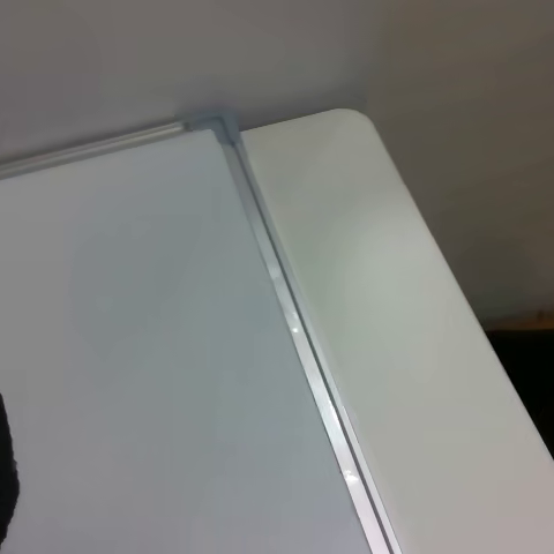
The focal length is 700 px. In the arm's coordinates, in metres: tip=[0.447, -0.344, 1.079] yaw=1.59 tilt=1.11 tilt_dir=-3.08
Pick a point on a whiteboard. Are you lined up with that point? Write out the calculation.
Whiteboard: pixel (96, 289)
Going straight down, the gripper lands: below the picture
Gap right in the picture ≈ -0.157 m
Gap up in the picture ≈ 0.292 m
Picture right, in the arm's axes = (cos(yaw), sin(yaw)) = (cos(1.59), sin(1.59)) = (-0.019, 1.000)
Picture up, in the arm's axes = (-sin(yaw), cos(yaw)) = (-1.000, -0.019)
Move = gap right × picture right + gap up × picture up = -0.157 × (-0.019, 1.000) + 0.292 × (-1.000, -0.019) = (-0.289, -0.163) m
Target = tip + move = (0.447, -0.344) + (-0.289, -0.163) = (0.158, -0.507) m
Distance to move = √((-0.289)² + (-0.163)²) = 0.332 m
Lined up (within 0.02 m)? 0.332 ≥ 0.02, so no
